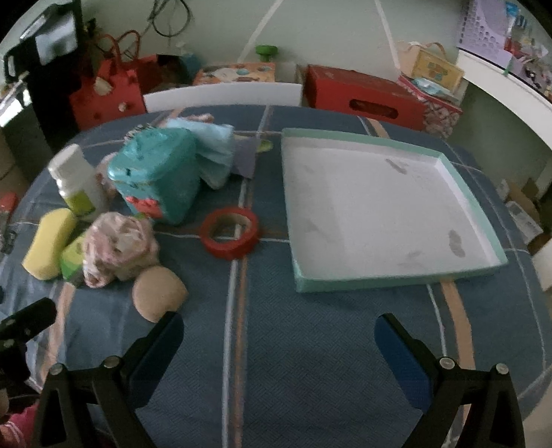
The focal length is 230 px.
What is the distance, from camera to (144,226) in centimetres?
18.6

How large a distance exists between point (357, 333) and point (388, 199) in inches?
6.97

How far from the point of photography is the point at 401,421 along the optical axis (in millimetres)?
113

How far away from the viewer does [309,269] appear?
0.674ft

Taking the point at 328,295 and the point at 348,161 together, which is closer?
the point at 328,295

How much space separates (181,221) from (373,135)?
14.48 inches

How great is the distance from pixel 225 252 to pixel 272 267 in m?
0.045

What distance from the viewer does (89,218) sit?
9.28 inches

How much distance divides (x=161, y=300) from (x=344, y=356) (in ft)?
0.515

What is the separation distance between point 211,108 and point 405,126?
522 millimetres

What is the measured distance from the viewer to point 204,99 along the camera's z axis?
484 millimetres

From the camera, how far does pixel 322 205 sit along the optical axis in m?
0.257

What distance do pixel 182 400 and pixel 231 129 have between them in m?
0.252

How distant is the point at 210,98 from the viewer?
0.484m

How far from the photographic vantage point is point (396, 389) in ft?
0.438

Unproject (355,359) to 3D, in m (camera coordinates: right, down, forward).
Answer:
(0.065, 0.108, 0.154)

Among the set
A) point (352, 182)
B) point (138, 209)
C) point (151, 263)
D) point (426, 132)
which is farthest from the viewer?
point (426, 132)

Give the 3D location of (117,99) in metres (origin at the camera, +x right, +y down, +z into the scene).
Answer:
(-0.440, -0.367, 0.463)

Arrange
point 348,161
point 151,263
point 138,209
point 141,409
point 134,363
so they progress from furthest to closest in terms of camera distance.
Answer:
point 348,161 → point 138,209 → point 151,263 → point 141,409 → point 134,363

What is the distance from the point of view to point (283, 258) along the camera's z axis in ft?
0.704

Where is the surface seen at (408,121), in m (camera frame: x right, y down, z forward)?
(0.378, -0.305, 0.538)

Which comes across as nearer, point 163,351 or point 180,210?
point 163,351

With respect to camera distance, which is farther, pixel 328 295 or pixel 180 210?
pixel 180 210
